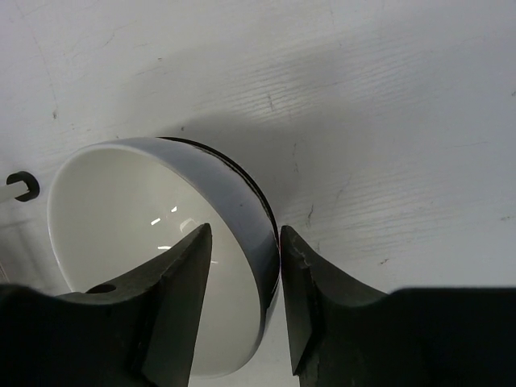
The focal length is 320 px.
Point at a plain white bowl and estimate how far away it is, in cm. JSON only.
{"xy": [127, 197], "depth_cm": 18.0}
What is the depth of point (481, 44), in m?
0.167
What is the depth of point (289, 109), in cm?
19.5
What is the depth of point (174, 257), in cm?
10.1
